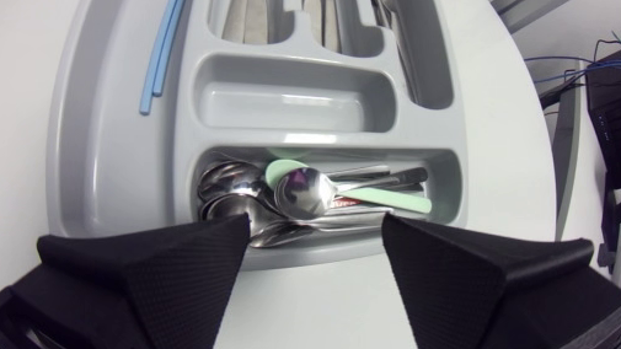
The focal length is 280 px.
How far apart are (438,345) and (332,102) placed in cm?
16.6

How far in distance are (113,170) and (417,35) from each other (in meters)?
0.269

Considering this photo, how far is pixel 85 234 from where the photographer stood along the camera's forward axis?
0.426 ft

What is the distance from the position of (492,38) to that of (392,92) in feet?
0.949

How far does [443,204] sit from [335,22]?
0.179 metres

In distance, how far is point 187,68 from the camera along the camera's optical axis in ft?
0.431

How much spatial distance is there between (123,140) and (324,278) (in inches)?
6.48

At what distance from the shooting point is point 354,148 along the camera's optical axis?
0.166 metres

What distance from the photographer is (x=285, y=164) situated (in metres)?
0.167

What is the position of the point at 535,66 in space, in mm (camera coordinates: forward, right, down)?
(687, 788, -355)

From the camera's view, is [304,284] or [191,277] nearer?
[191,277]

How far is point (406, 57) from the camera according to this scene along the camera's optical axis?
23.1 cm

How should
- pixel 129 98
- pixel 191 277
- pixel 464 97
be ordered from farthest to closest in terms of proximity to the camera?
pixel 464 97 > pixel 129 98 > pixel 191 277

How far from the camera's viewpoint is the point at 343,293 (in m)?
0.190

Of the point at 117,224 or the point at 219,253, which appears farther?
the point at 117,224

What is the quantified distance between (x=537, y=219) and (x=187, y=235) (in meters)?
0.415

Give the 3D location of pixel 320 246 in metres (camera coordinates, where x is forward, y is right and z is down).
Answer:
(0.159, 0.005, 0.042)

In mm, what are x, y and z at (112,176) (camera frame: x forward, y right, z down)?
(149, -128, 4)

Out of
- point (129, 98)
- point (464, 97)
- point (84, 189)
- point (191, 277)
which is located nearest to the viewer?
point (191, 277)

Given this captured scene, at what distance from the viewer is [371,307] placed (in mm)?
195

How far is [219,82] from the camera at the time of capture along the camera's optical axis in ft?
0.528

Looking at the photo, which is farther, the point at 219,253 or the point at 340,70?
the point at 340,70

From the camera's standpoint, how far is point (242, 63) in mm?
149
